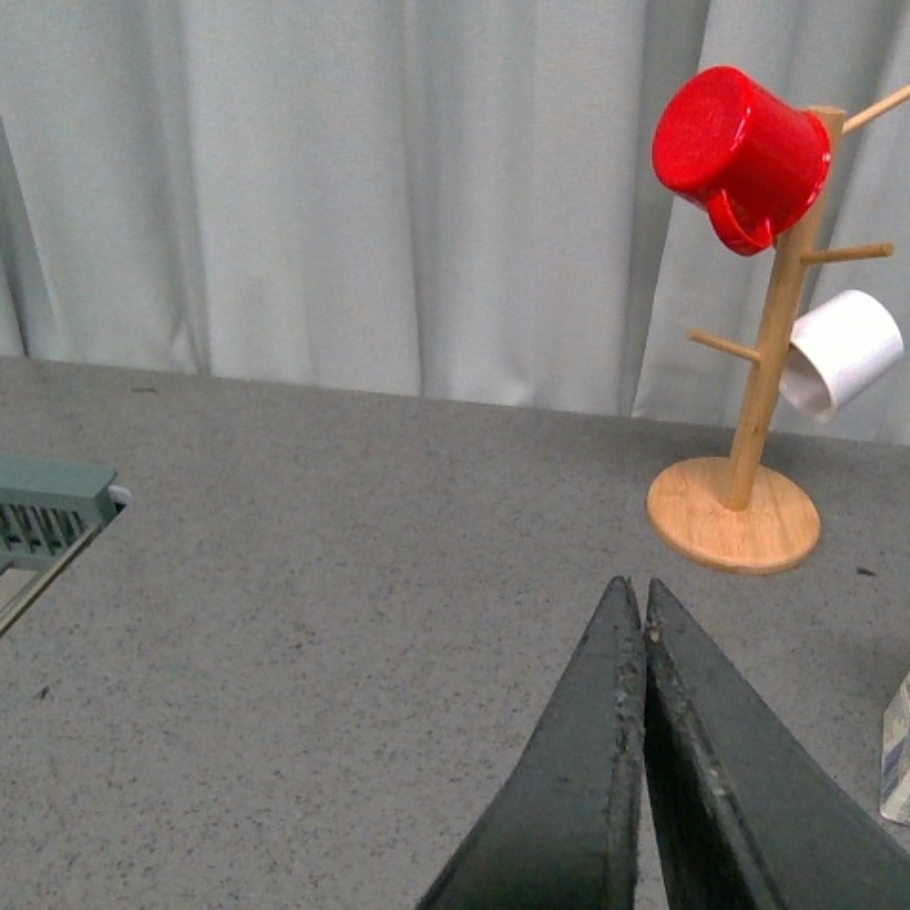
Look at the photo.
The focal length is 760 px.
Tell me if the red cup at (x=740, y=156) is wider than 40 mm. Yes
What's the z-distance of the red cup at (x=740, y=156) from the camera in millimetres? Relative to the camera, the red cup at (x=740, y=156) sits at a depth of 374 mm.
